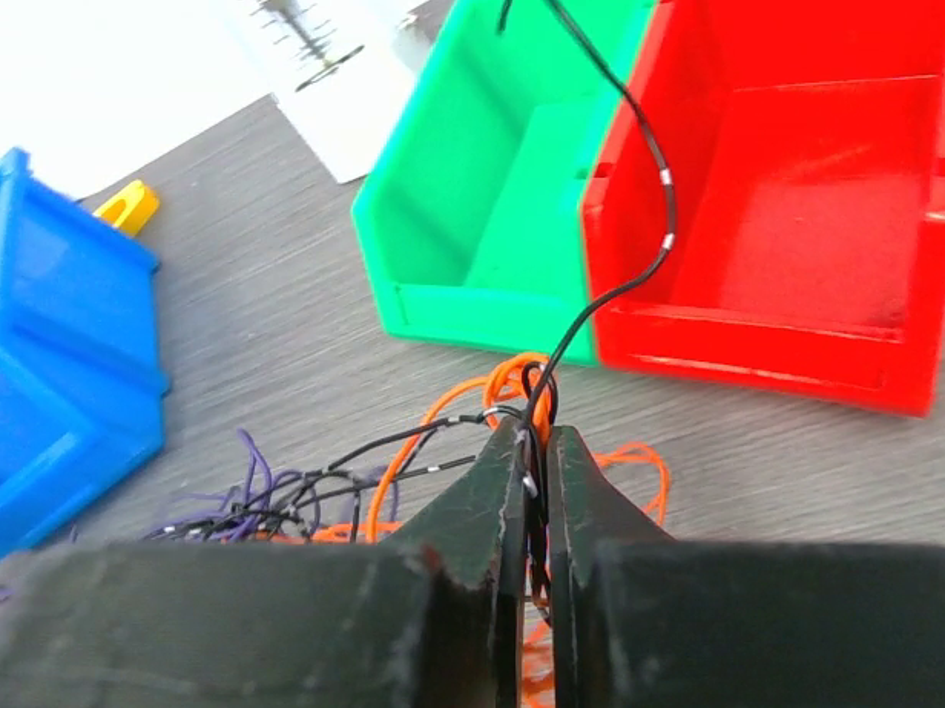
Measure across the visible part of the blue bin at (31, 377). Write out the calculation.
Actual span ≈ 24.1 cm
Opposite edges: (33, 180), (33, 544)
Apparent span = 544 − 180 = 364 px
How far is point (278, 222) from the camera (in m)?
0.48
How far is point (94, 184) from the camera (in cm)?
66.5
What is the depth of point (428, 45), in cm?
46.6
